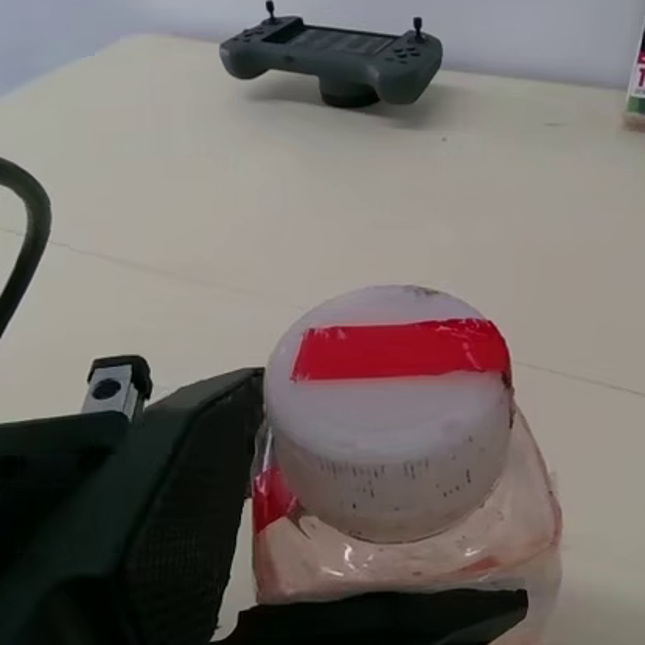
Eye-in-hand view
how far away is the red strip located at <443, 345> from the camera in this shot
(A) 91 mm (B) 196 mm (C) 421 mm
(A)
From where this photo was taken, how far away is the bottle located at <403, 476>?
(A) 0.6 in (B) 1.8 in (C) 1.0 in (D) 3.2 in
(D)
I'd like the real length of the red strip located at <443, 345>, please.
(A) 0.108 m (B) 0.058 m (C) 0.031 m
(C)
